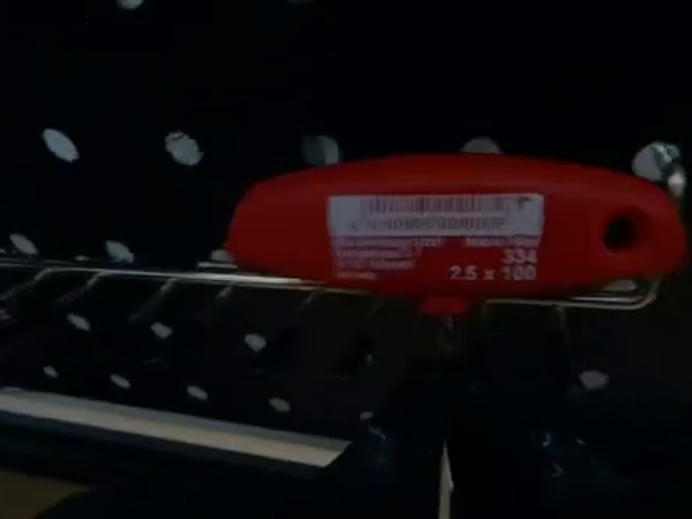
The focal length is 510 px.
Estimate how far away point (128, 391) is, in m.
0.19
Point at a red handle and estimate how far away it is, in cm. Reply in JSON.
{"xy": [436, 253], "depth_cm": 8.4}
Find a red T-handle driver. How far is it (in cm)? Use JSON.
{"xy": [452, 222], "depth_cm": 8.2}
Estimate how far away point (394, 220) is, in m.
0.08
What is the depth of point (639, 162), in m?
0.09
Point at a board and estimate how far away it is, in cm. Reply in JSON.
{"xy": [73, 174], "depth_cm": 12.0}
